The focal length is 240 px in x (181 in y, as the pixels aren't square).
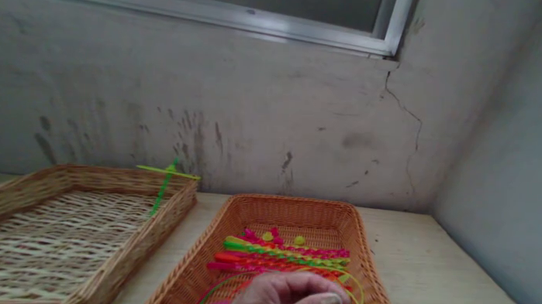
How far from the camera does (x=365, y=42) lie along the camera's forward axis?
0.621 m

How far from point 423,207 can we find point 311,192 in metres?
0.405

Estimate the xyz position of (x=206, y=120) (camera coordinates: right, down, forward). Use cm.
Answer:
(-15.1, -10.1, 67.5)

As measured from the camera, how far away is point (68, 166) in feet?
2.194

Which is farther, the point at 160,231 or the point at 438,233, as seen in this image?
the point at 438,233

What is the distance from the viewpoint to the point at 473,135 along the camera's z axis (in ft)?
1.891

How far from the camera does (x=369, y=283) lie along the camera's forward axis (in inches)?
12.24

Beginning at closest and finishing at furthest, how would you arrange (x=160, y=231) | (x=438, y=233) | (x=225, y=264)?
(x=225, y=264), (x=160, y=231), (x=438, y=233)

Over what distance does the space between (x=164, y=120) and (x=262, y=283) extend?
0.611m

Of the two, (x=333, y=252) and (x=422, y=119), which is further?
(x=422, y=119)

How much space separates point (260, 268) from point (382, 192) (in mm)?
507

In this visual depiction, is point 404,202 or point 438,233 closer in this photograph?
point 438,233

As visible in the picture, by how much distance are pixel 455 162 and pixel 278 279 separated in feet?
2.252

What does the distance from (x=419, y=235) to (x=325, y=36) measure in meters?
0.708

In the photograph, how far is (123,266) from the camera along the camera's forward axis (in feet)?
1.298

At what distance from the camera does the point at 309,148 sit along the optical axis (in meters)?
0.675

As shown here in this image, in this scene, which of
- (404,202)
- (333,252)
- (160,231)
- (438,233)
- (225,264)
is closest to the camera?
(225,264)

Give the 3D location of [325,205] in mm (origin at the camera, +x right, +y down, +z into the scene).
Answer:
(135, 176, 569)

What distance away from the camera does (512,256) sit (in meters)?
0.436

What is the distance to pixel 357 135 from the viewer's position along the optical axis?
64.7 cm

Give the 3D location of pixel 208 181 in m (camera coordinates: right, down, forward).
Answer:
(-0.173, 0.117, 0.750)

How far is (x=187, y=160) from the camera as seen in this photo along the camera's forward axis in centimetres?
72.7

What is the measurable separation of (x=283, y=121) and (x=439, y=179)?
53.2cm
